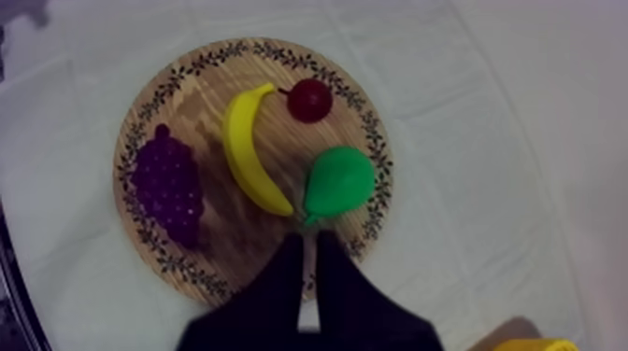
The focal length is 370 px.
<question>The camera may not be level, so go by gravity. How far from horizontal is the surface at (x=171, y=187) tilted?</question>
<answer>31°.</answer>
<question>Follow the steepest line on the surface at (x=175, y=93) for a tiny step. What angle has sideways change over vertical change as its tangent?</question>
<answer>84°.</answer>
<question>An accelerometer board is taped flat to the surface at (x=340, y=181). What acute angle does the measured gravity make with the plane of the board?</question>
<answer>67°.</answer>
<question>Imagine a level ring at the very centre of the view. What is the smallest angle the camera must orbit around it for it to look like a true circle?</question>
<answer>15°.</answer>
